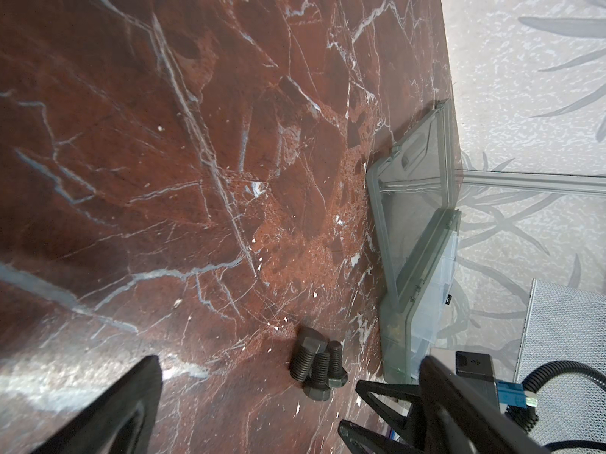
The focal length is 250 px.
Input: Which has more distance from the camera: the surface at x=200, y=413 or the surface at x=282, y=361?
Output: surface at x=282, y=361
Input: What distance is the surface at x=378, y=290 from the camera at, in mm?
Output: 387
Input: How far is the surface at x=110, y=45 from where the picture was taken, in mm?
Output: 96
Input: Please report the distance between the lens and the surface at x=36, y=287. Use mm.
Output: 92
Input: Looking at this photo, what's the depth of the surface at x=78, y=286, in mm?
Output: 102
